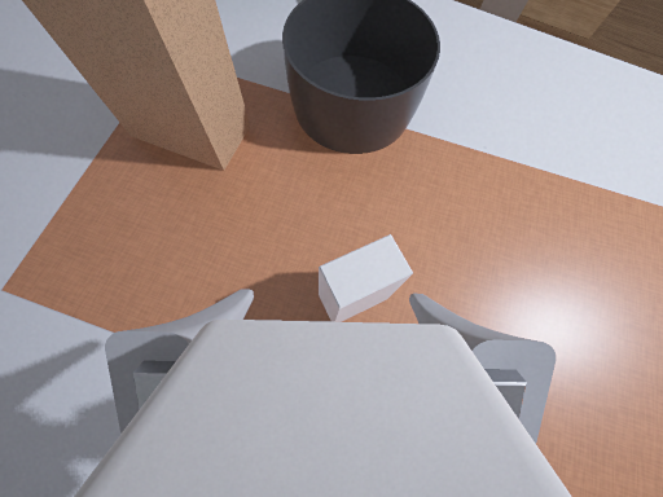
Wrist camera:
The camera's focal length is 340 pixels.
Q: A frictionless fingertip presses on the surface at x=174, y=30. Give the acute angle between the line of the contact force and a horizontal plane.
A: 0°
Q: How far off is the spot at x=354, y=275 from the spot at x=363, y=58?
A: 26cm
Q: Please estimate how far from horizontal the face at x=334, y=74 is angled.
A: 0°
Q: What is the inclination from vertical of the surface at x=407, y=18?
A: 1°
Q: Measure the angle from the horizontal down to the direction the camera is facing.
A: 70°
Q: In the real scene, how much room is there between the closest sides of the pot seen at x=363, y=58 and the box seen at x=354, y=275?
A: 11cm
